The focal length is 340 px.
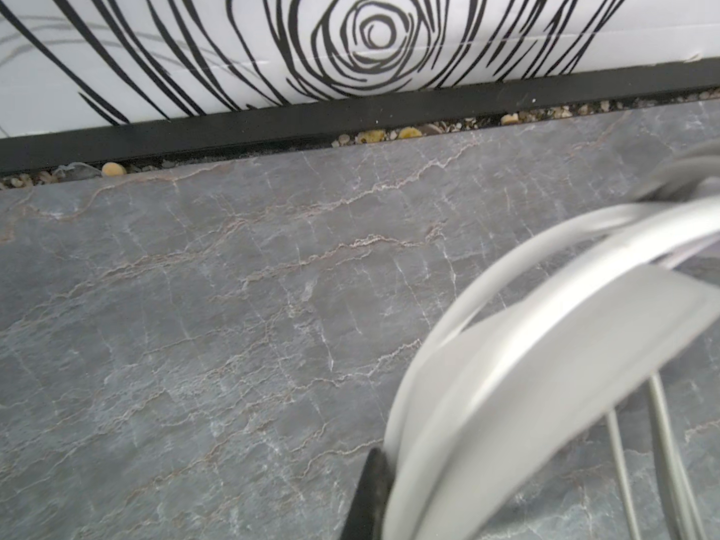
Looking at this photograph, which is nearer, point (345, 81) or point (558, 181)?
point (558, 181)

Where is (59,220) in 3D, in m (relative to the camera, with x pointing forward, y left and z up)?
(0.187, 0.150, 0.023)

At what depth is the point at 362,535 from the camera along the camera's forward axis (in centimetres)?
6.6

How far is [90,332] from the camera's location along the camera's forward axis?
17.7cm

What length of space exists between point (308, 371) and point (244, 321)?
4.0 centimetres

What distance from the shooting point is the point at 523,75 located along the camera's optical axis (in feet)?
0.738

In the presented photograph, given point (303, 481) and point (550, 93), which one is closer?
point (303, 481)

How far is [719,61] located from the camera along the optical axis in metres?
0.222

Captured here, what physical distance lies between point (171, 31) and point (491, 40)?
0.177 metres

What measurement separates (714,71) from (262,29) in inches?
12.28

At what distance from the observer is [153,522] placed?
161 mm

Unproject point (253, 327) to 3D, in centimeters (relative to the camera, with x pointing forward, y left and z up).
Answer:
(17.6, 5.2, -2.7)

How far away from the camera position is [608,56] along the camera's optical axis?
0.712 feet

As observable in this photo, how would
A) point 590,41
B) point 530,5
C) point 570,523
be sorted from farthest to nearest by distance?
point 590,41 > point 530,5 > point 570,523

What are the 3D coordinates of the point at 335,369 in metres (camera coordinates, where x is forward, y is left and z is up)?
(0.171, 0.011, -0.047)

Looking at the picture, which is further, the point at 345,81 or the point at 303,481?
the point at 345,81

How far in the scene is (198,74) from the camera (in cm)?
19.9

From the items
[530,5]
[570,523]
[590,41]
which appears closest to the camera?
[570,523]

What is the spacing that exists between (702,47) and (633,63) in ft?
0.169

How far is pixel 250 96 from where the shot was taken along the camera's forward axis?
0.215 metres

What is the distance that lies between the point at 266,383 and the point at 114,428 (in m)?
0.069

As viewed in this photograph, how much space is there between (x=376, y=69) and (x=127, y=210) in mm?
158

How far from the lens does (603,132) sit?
195mm
